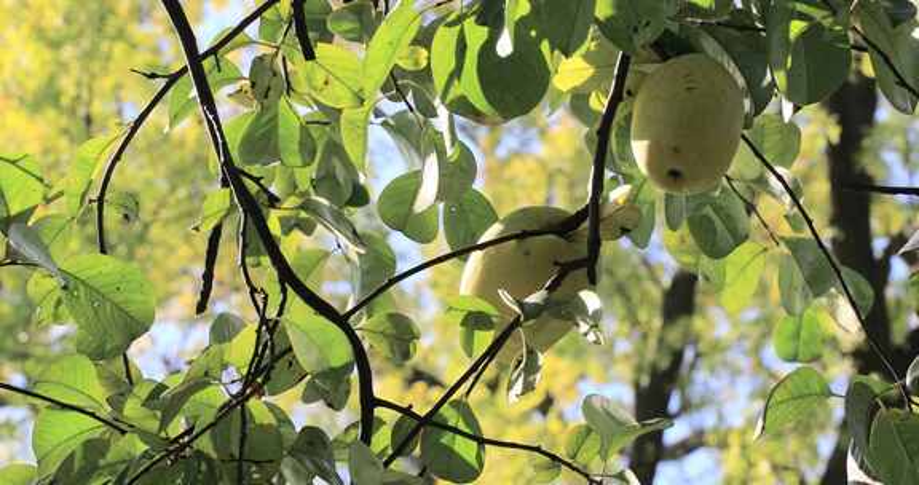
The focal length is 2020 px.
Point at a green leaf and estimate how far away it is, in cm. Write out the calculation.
Location: (106, 303)
Endpoints: (90, 254), (122, 353)
Size in the image = sqrt((122 - 90)^2 + (353 - 254)^2) = 104 px
Actual size ≈ 5.6 cm
Distance from the camera = focal length * actual size / size in the image = 2020 * 5.6 / 104 = 108.8 cm
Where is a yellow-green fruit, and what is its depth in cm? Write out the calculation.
Location: (524, 273)
Endpoints: (509, 361), (530, 208)
Size in the image = sqrt((530 - 509)^2 + (361 - 208)^2) = 154 px
Actual size ≈ 9.0 cm
Distance from the camera = focal length * actual size / size in the image = 2020 * 9.0 / 154 = 118.1 cm
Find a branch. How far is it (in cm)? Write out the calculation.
Location: (824, 252)
Endpoints: (744, 134), (907, 399)
Size in the image = sqrt((907 - 744)^2 + (399 - 134)^2) = 311 px
Actual size ≈ 19.0 cm
Distance from the camera = focal length * actual size / size in the image = 2020 * 19.0 / 311 = 123.4 cm
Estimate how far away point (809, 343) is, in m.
1.340
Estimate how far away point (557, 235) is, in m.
1.190
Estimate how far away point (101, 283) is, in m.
1.085
